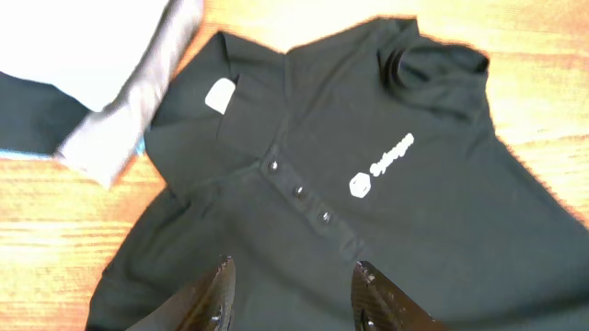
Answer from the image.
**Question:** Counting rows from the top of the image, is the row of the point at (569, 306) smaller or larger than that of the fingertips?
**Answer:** The row number is larger for the point at (569, 306).

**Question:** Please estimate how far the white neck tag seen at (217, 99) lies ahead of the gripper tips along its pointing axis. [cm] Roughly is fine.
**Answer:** 23 cm along the approach axis.

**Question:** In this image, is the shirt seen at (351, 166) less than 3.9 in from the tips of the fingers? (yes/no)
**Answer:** no

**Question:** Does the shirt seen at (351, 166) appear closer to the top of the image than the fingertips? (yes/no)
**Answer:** Yes.

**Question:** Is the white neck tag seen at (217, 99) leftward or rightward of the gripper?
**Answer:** Left for the white neck tag seen at (217, 99).

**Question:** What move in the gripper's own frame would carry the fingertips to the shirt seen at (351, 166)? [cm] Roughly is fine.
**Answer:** Move 6 cm right, 7 cm down and 21 cm forward.

